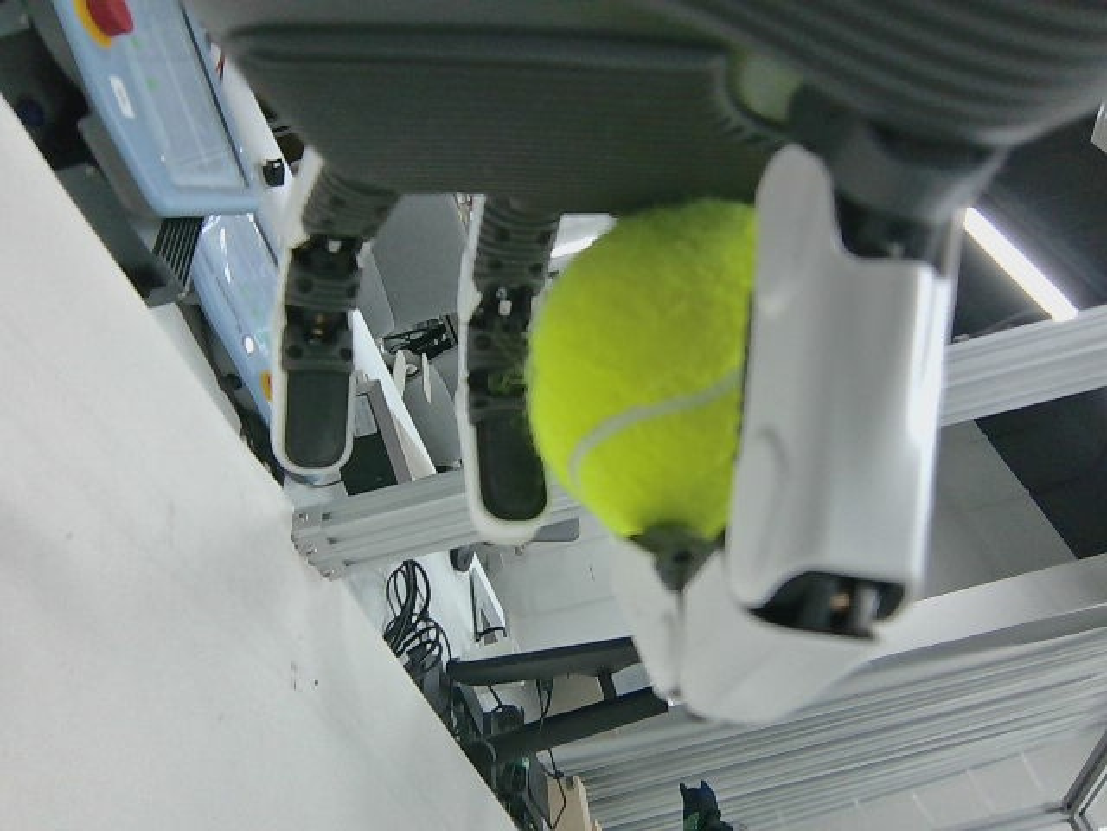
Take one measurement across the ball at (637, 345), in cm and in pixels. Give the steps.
Real size ≈ 4.6 cm
Edge pixels: (620, 533), (650, 210)
Size in pixels = sqrt((650 - 620)^2 + (533 - 210)^2) = 324 px
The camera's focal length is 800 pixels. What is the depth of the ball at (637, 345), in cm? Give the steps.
Depth = focal length * real size / size in pixels = 800 * 4.6 / 324 = 11.4 cm
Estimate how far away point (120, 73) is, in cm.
57.6
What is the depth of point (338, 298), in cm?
18.6
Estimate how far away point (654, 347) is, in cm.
10.8
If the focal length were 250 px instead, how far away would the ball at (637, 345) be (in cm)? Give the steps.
Depth = focal length * real size / size in pixels = 250 * 4.6 / 324 = 3.5 cm
